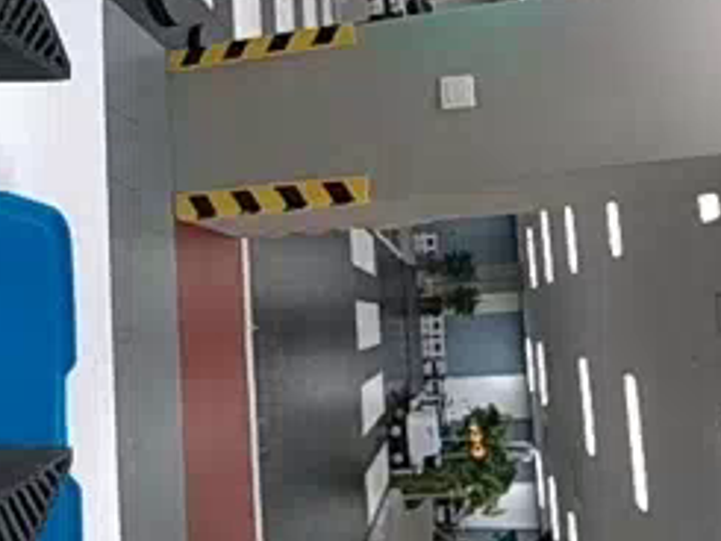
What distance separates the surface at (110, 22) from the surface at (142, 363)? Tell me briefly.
distance from the surface at (110, 22) to the surface at (142, 363) is roughly 1.2 m
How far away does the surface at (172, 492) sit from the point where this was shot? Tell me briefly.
The distance between the lens and the surface at (172, 492) is 2.4 m.
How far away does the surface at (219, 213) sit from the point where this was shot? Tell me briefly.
Measured from the camera, the surface at (219, 213) is 2.5 m away.
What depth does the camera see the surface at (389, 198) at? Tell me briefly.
Measured from the camera, the surface at (389, 198) is 2.4 m away.
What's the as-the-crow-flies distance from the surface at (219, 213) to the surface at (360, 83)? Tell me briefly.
The Euclidean distance from the surface at (219, 213) to the surface at (360, 83) measures 0.8 m.
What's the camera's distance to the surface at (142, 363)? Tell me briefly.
The estimated depth of the surface at (142, 363) from the camera is 2.2 m.
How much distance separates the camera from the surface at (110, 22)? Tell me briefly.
The surface at (110, 22) sits 2.2 m from the camera.
